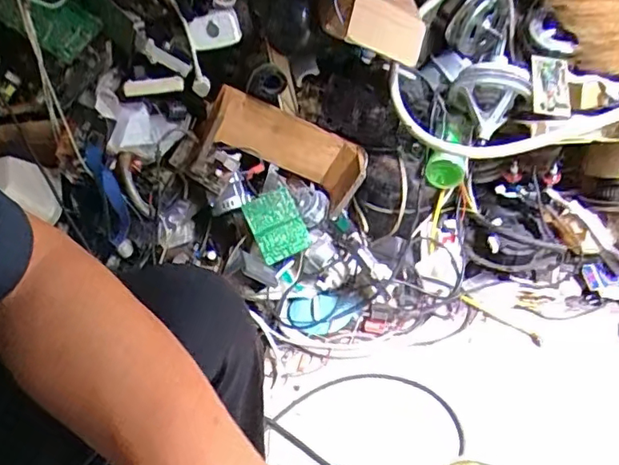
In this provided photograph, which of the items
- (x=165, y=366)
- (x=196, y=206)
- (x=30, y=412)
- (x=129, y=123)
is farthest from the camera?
(x=196, y=206)

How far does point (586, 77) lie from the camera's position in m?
1.026

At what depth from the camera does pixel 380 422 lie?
998 mm

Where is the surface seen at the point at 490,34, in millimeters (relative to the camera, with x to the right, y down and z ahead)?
(337, -369, 1089)

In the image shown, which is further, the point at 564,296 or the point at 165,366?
the point at 564,296

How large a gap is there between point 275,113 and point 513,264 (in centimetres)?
51.8

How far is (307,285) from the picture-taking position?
3.519ft

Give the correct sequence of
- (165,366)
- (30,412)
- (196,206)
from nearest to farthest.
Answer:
1. (165,366)
2. (30,412)
3. (196,206)

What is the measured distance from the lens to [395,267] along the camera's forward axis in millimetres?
1120

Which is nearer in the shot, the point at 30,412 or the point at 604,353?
the point at 30,412

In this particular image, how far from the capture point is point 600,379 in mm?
980

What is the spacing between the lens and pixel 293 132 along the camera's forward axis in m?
1.074

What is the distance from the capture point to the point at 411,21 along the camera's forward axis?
36.57 inches

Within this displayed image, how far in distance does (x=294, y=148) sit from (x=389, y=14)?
295mm

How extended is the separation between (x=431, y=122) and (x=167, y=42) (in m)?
0.479

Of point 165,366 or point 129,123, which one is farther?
point 129,123

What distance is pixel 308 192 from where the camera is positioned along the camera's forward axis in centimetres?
111.1

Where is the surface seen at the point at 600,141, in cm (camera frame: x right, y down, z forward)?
(49.1, -15.4, 100.0)

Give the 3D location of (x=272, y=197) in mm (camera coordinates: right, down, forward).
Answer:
(-69, -65, 1058)

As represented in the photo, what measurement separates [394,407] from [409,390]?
43 millimetres

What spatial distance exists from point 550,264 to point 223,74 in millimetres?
690

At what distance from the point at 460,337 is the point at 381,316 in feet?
0.462

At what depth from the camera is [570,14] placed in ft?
3.168
